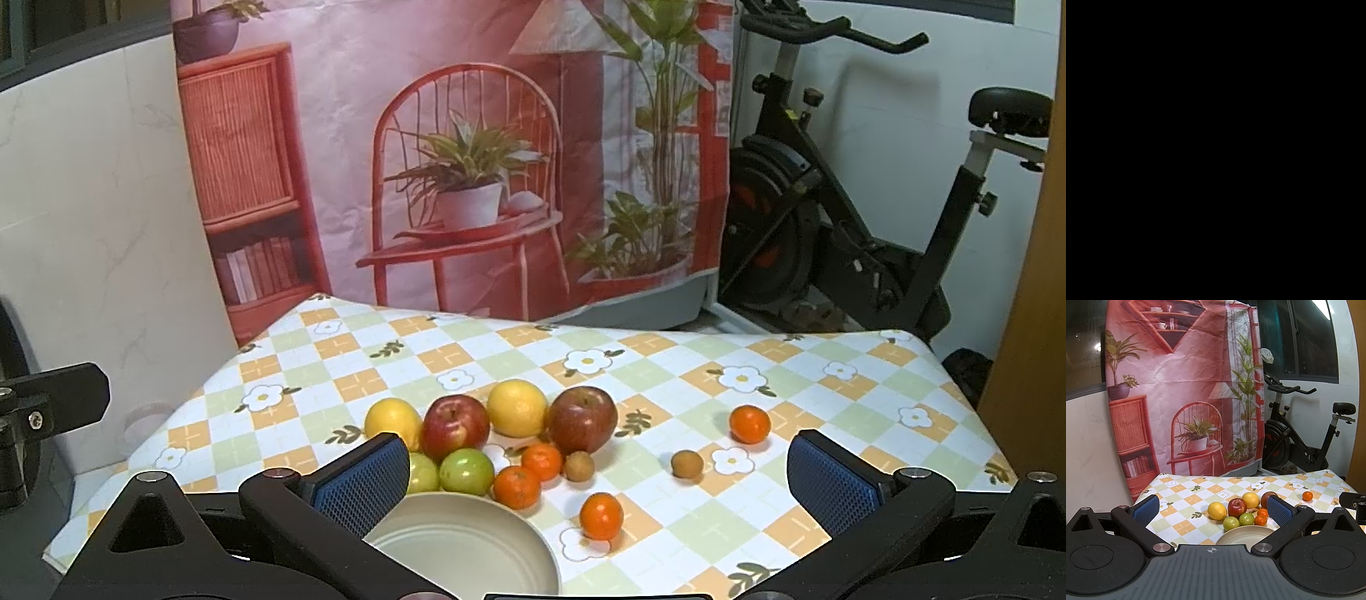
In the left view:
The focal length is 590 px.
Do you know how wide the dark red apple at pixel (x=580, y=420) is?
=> 62 mm
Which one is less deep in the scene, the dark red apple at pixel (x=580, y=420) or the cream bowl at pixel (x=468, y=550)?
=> the cream bowl
